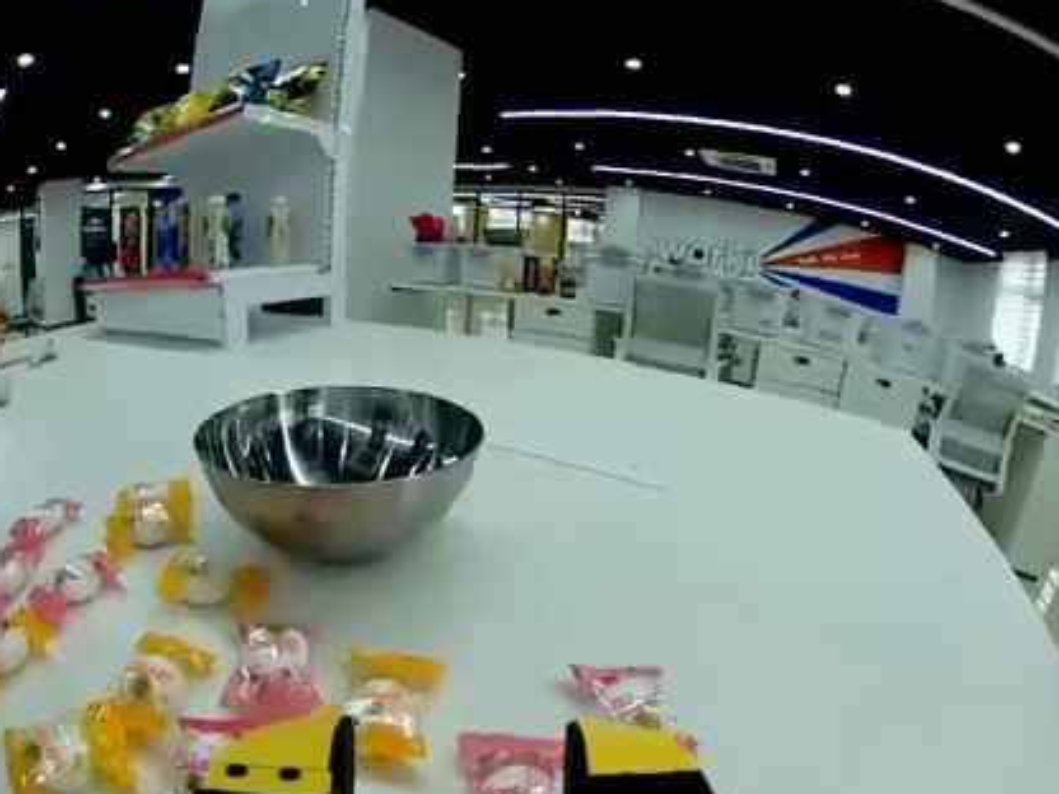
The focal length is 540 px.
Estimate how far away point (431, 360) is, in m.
0.974
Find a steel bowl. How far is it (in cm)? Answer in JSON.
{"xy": [322, 446], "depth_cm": 41.3}
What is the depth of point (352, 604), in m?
0.324
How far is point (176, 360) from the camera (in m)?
0.947
